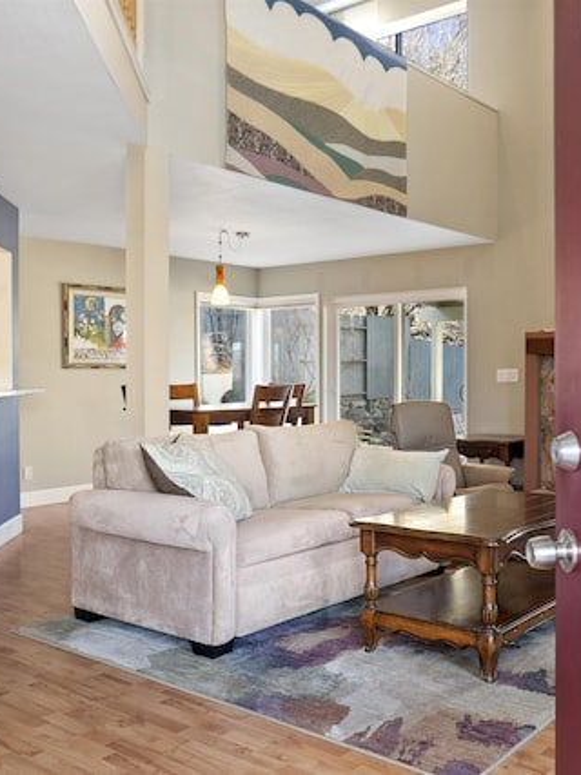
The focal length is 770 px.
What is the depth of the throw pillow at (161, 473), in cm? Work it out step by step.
Opposite edges: (153, 441), (174, 495)
Real span: about 26.2 cm
Apparent span = sqrt((174 - 153)^2 + (495 - 441)^2) = 58 px
Depth = focal length * real span / apparent span = 770 * 26.2 / 58 = 347.8 cm
